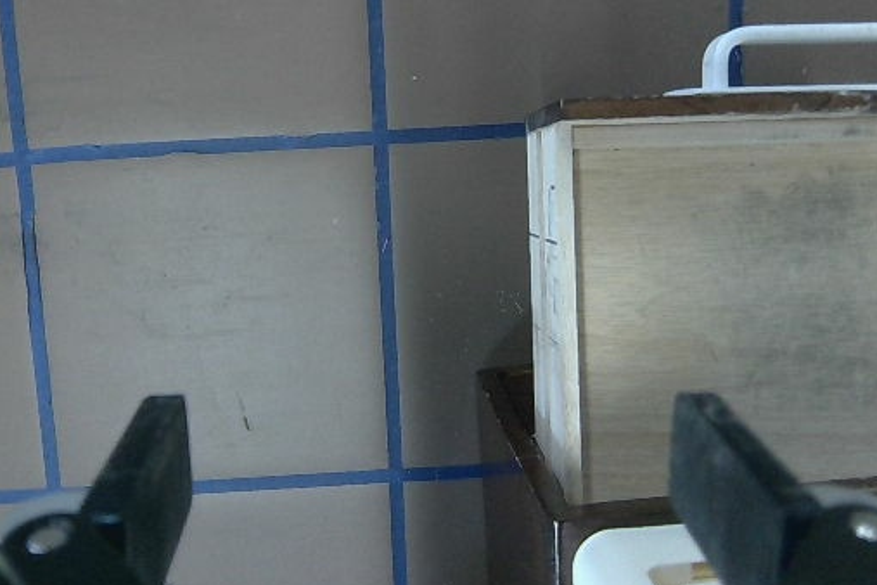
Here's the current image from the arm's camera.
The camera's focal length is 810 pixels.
| the handle relative to gripper | Right: 186mm, then up: 72mm, then forward: 254mm |
